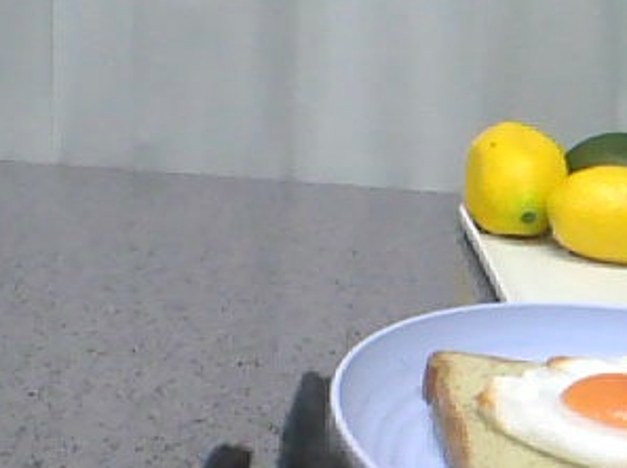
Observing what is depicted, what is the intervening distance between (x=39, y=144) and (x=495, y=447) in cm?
55.0

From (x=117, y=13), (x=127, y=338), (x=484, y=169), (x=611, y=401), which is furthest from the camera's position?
(x=117, y=13)

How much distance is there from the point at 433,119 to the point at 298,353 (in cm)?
36.6

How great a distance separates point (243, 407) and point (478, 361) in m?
0.091

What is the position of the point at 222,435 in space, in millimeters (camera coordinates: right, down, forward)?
(-33, 74, 374)

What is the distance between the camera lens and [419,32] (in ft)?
2.504

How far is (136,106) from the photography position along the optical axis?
2.551 ft

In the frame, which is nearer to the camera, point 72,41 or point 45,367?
point 45,367

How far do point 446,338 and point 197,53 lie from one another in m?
0.415

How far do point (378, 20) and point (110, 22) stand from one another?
0.194m

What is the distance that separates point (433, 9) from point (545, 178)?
187 millimetres

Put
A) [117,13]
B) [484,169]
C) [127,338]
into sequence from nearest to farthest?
[127,338], [484,169], [117,13]

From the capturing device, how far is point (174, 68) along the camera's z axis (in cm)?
76.9

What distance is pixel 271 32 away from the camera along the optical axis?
76.3cm

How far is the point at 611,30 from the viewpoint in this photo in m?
0.760

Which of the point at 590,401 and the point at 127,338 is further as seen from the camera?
the point at 127,338

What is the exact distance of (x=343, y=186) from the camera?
79.4cm

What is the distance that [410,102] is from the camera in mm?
778

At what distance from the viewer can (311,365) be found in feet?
1.457

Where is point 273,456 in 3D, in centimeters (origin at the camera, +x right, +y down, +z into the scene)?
(-1.4, 7.8, 36.0)

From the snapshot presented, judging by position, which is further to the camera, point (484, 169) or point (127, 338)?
point (484, 169)

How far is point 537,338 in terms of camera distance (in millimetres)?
434

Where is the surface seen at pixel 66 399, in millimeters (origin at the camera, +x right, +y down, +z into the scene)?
(-95, 64, 394)
